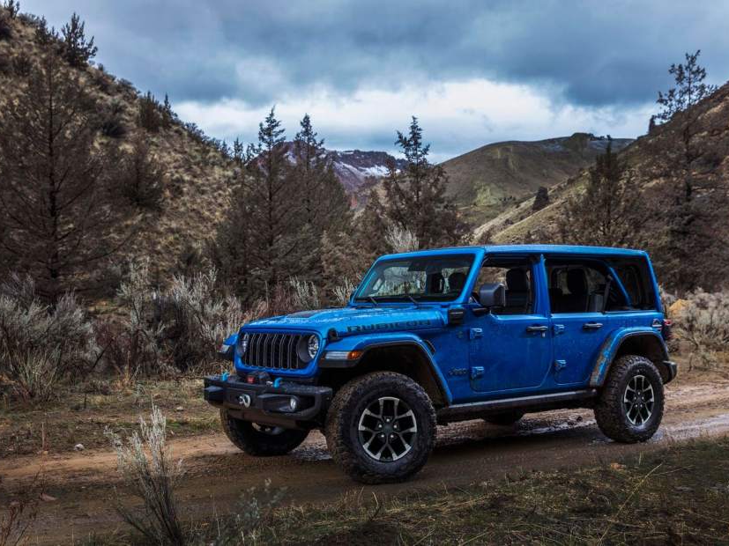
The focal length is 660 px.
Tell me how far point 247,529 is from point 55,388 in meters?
6.33

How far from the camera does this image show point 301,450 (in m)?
6.80

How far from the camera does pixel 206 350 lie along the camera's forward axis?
11254 millimetres

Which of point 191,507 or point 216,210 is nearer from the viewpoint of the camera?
point 191,507

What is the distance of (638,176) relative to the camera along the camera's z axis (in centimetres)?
5210

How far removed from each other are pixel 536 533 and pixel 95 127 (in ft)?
78.3

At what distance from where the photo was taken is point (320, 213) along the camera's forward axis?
103ft

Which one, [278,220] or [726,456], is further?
[278,220]

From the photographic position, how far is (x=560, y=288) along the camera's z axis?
7337 mm

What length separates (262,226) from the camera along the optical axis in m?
24.8

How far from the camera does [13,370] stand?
868cm

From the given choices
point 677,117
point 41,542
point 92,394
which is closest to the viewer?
point 41,542

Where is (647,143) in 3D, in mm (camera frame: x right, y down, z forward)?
(14931, -6818, 34769)

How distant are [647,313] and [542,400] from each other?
1991mm

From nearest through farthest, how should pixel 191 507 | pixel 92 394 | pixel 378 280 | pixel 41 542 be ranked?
1. pixel 41 542
2. pixel 191 507
3. pixel 378 280
4. pixel 92 394

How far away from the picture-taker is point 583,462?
19.1ft

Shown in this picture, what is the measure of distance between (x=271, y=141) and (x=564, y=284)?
2045 cm

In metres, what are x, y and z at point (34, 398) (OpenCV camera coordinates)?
(-4.14, 1.58, 8.21)

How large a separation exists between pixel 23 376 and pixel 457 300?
5.83 metres

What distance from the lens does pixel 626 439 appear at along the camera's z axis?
6731 mm

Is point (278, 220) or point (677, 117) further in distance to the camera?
point (677, 117)

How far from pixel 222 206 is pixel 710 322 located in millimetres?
28346

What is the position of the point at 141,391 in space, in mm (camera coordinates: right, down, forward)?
(-3132, 1664, 9196)
